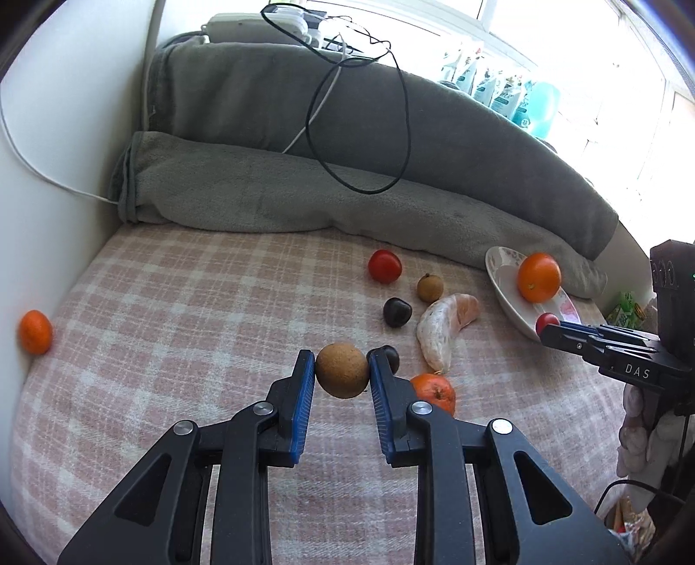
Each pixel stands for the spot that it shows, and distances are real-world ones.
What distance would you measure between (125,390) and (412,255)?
1.019ft

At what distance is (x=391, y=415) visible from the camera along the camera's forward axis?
0.076 metres

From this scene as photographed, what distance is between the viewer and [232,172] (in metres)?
0.244

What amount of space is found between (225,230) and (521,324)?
32.2 centimetres

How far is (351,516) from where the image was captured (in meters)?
0.109

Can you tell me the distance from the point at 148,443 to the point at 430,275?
262 millimetres

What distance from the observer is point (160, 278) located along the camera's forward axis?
19.3 cm

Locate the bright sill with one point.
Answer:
[572,148]

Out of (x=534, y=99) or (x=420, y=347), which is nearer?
(x=420, y=347)

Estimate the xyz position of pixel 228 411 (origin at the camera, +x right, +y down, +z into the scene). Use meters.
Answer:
(-0.069, 0.074, 0.139)

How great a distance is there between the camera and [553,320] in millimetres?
176

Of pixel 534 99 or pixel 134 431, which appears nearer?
pixel 134 431

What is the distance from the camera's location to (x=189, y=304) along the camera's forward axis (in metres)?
0.185

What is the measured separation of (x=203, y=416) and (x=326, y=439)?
76 mm

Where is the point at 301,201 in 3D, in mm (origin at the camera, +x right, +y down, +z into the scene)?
(-42, -88, 260)

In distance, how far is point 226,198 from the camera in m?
0.244

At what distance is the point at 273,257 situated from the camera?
0.802 ft

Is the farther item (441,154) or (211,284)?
(441,154)
